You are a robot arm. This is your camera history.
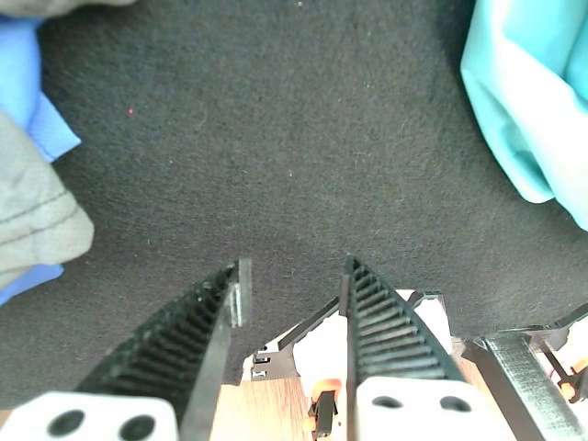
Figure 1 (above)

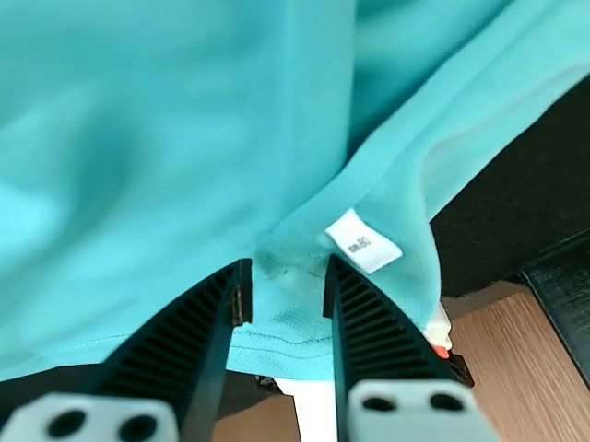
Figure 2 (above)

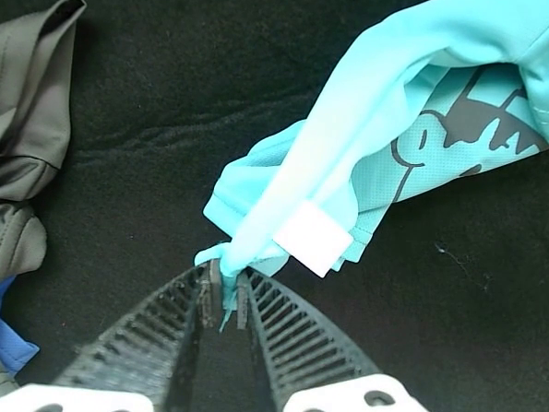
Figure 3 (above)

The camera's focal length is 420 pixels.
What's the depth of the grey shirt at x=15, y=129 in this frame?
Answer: 20.1 centimeters.
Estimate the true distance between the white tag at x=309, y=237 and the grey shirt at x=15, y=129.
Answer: 16.1 centimeters.
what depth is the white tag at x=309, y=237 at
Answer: 13.0 centimeters.
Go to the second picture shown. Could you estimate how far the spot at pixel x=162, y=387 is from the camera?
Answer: 8.4 centimeters.
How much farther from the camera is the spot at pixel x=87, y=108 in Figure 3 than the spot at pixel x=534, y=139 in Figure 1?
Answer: 4.6 centimeters.
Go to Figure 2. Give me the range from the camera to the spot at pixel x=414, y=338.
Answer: 9.4 centimeters.
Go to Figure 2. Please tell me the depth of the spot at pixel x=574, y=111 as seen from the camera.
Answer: 13.5 centimeters.
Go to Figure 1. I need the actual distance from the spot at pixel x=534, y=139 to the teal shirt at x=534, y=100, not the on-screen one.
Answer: 1.9 centimeters.
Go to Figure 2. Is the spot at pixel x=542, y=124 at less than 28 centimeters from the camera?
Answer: Yes.
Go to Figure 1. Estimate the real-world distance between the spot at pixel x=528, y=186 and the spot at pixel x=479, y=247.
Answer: 5.1 centimeters.
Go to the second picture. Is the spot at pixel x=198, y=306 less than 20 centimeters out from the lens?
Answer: Yes.
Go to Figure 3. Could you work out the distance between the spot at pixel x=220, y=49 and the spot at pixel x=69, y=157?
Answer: 9.7 centimeters.
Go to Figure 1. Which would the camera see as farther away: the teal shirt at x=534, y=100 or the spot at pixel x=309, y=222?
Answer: The spot at pixel x=309, y=222.
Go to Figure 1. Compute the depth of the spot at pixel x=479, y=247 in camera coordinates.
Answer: 24.1 centimeters.
